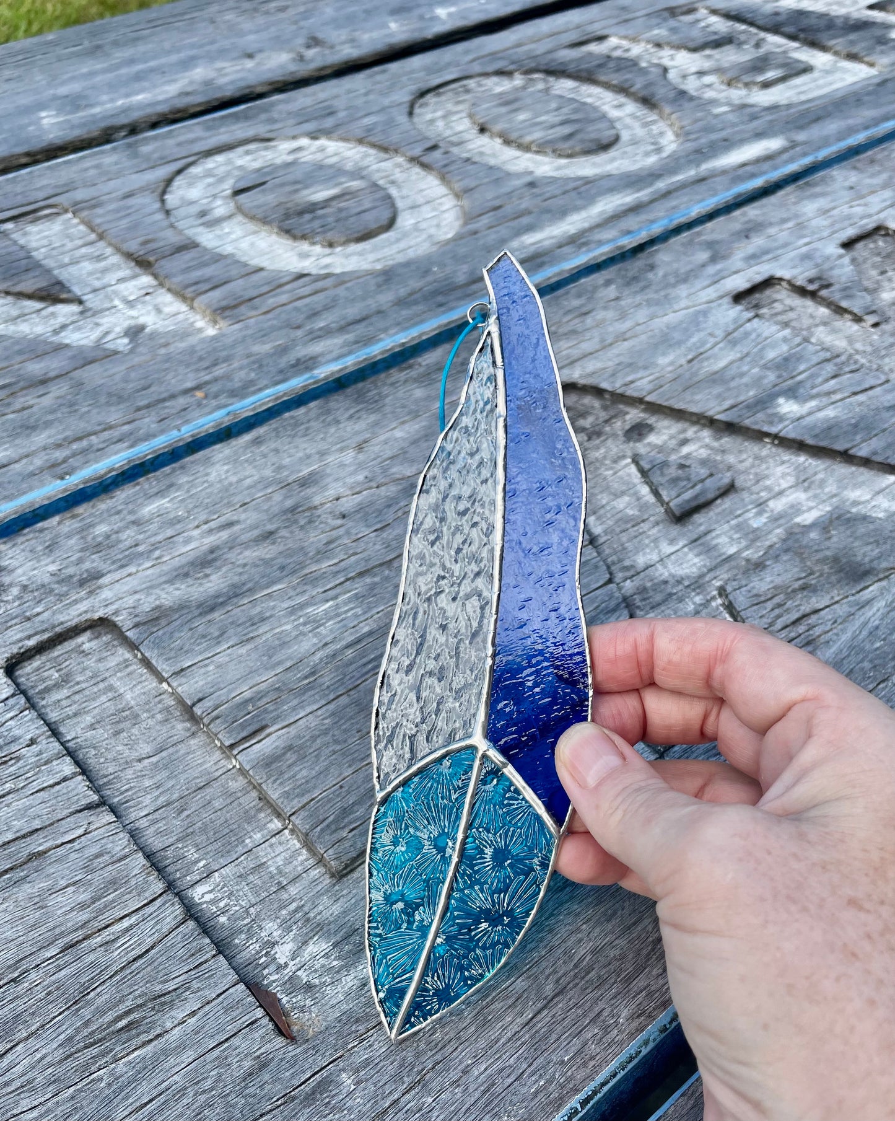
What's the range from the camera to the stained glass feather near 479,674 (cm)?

Roughly 36.5 centimetres.

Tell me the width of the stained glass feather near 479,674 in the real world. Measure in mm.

Roughly 50 millimetres.

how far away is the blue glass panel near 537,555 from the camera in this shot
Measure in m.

Roughly 0.369 metres.

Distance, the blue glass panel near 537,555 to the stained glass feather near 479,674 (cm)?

Roughly 3.3 centimetres.

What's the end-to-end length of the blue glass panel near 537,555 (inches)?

Roughly 5.5 inches.

